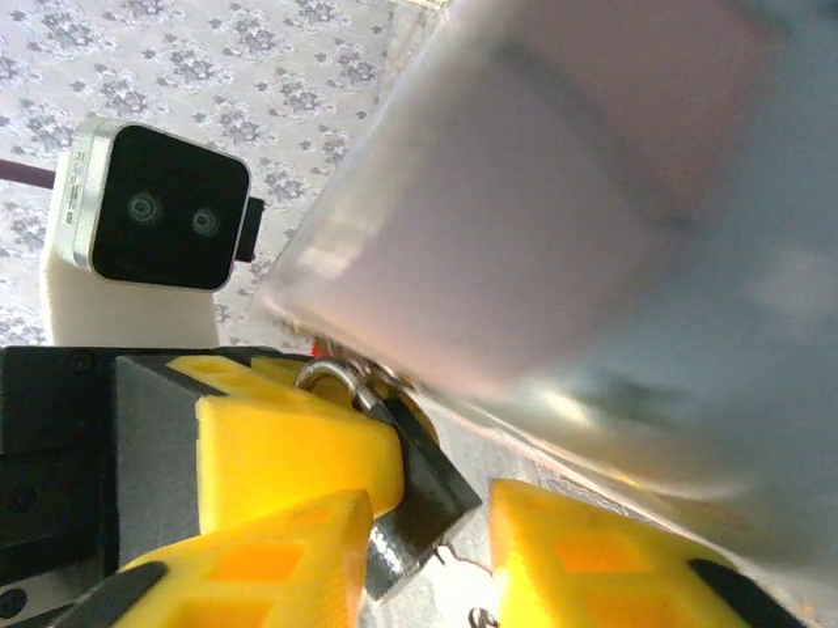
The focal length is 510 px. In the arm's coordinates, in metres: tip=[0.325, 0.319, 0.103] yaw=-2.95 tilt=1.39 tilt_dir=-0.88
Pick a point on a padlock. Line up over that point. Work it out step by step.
Padlock: pixel (411, 484)
Spot straight below the gripper: (426, 508)
Gap right in the picture ~ -0.002 m
Gap up in the picture ~ 0.004 m
Picture right, in the arm's axes = (cos(yaw), sin(yaw)) = (cos(-2.95), sin(-2.95)) = (-0.982, -0.190)
Picture up, in the arm's axes = (-sin(yaw), cos(yaw)) = (0.190, -0.982)
Move = gap right * picture right + gap up * picture up = -0.002 * (-0.982, -0.190) + 0.004 * (0.190, -0.982) = (0.003, -0.004) m
Goal = tip + move = (0.325, 0.319) + (0.003, -0.004) = (0.328, 0.315) m
Distance to move = sqrt(0.003**2 + (-0.004)**2) = 0.005 m
Lined up already (within 0.02 m)? 0.005 < 0.02, so yes
